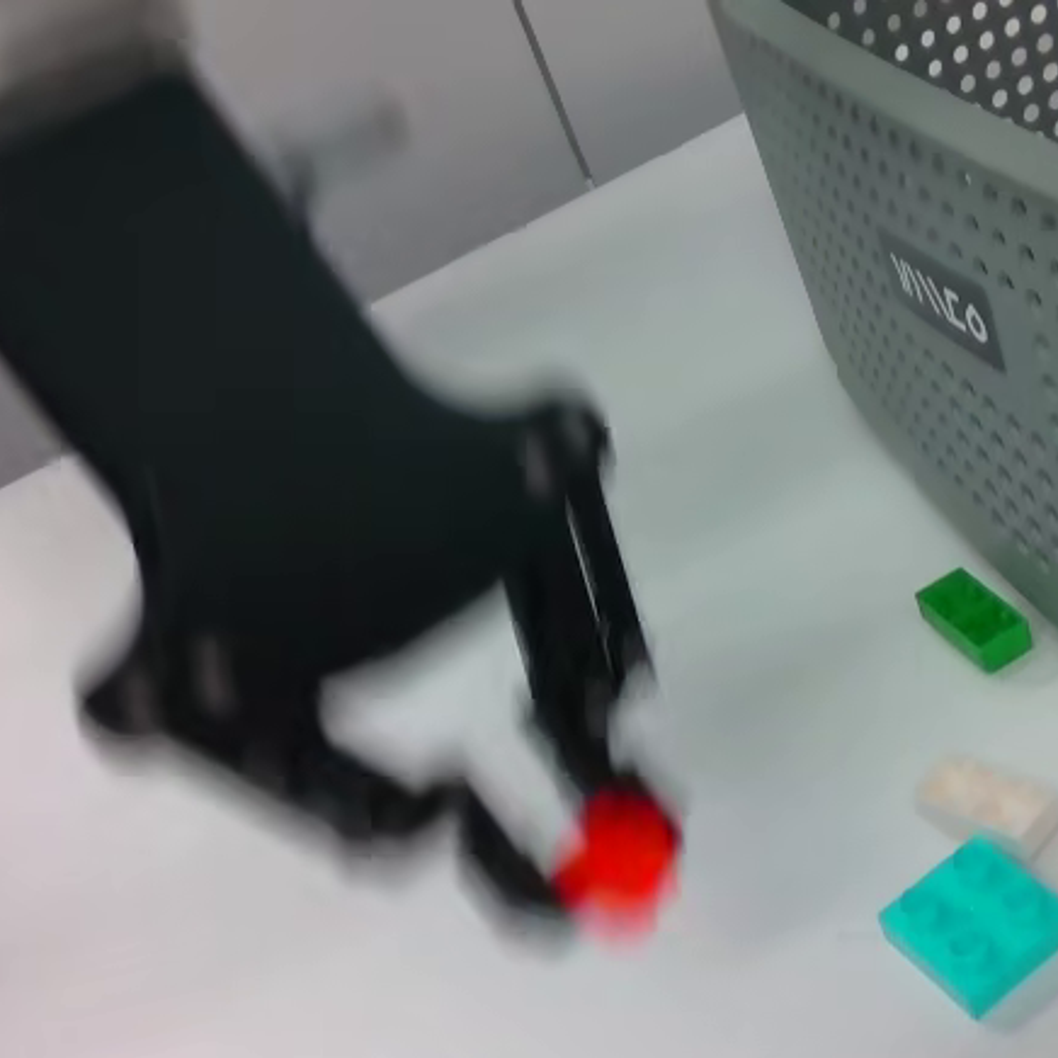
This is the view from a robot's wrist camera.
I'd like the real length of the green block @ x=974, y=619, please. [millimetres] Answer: 33 millimeters
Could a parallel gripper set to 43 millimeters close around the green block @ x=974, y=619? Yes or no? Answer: yes
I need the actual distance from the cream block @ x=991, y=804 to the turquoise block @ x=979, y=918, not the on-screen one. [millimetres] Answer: 35 millimeters
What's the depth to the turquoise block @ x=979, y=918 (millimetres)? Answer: 323 millimeters
